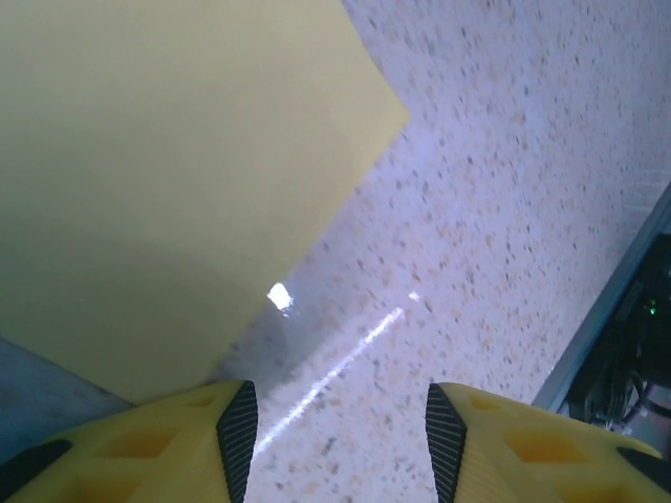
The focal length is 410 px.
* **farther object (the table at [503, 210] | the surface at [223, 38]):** table at [503, 210]
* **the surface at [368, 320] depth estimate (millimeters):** 120
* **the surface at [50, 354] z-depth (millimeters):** 69
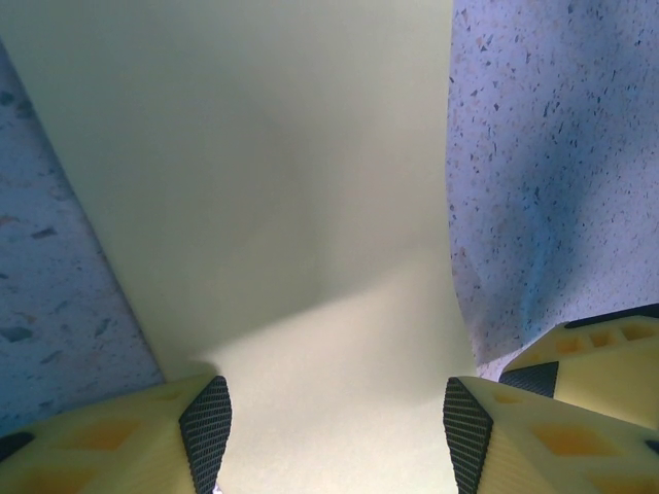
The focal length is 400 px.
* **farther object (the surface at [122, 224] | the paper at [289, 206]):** paper at [289, 206]
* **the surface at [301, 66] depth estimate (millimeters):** 87
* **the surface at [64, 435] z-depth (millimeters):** 62
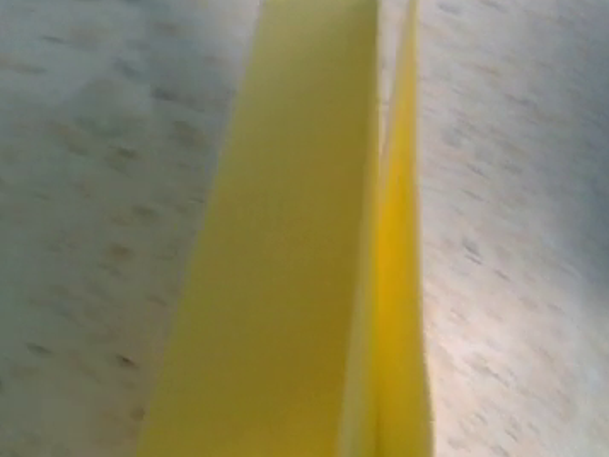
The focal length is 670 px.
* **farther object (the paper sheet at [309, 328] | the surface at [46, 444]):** paper sheet at [309, 328]
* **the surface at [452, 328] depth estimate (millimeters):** 188
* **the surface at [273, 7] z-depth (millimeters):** 144
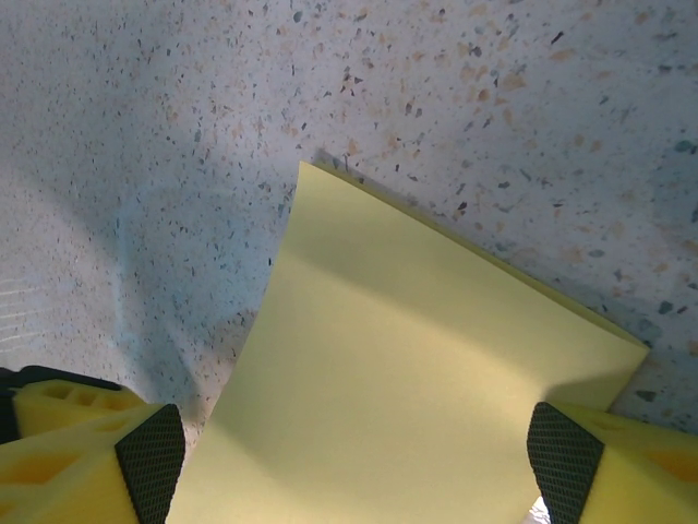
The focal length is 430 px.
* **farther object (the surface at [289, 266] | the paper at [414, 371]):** surface at [289, 266]
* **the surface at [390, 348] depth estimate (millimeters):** 116
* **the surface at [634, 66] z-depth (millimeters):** 76
